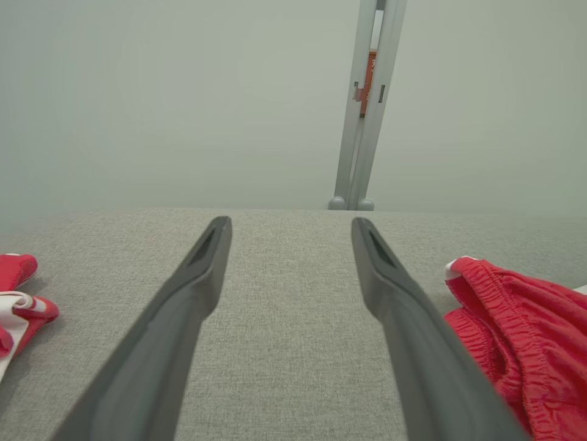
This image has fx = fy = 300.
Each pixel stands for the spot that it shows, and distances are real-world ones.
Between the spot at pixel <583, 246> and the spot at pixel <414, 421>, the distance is 46.1 cm.
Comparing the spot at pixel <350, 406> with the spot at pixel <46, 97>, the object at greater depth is the spot at pixel <46, 97>.
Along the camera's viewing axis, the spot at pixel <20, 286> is 25.3 cm out.
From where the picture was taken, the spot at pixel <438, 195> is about 72.9 cm away.
